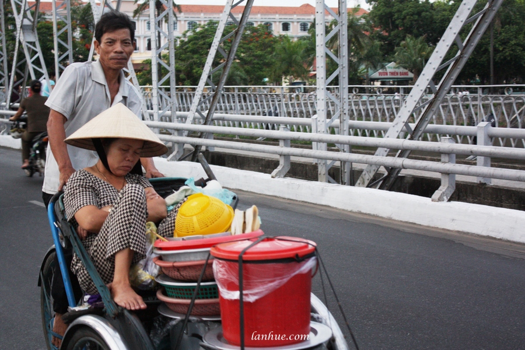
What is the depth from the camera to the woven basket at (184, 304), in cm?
253.9
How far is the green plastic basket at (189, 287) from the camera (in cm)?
253.7
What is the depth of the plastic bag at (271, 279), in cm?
223.2
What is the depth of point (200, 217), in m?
2.754
